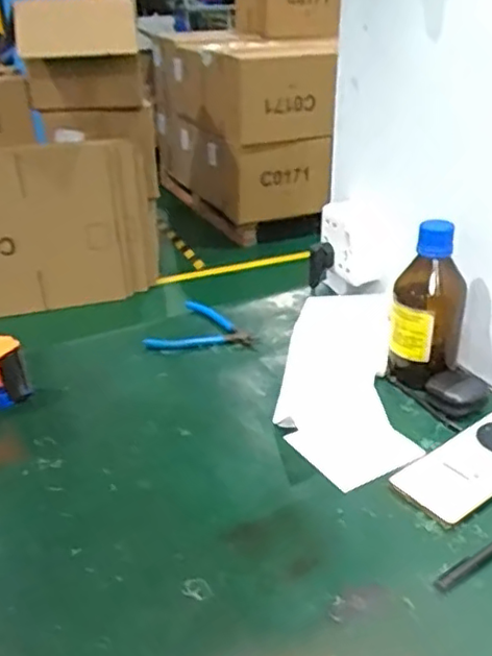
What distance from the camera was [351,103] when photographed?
0.90 meters

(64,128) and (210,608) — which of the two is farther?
(64,128)

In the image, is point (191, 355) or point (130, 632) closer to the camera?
point (130, 632)

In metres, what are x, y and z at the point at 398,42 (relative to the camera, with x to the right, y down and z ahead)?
(0.179, -0.332, 0.814)

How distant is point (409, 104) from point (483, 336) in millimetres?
290

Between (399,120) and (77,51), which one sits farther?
(77,51)

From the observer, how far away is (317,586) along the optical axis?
0.51 meters

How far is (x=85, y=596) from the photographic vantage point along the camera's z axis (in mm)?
516

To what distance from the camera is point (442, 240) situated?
71.0 centimetres

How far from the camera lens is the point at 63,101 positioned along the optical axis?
251.7 centimetres

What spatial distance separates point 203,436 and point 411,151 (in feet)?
1.42

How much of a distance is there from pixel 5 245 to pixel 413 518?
2.19 meters

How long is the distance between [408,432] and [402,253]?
0.914 ft

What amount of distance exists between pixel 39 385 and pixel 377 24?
586mm

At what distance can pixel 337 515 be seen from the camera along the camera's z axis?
590mm

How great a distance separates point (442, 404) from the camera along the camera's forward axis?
715mm

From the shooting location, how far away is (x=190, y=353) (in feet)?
2.84

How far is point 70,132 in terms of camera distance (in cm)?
252.0

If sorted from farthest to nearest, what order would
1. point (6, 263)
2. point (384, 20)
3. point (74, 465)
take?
point (6, 263) > point (384, 20) > point (74, 465)

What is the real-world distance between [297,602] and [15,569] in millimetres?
238

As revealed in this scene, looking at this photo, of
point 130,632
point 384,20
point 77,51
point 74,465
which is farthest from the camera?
point 77,51

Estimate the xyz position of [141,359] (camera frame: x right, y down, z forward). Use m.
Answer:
(-0.133, 0.041, 0.847)

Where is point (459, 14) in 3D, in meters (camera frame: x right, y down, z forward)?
(0.223, -0.325, 0.727)
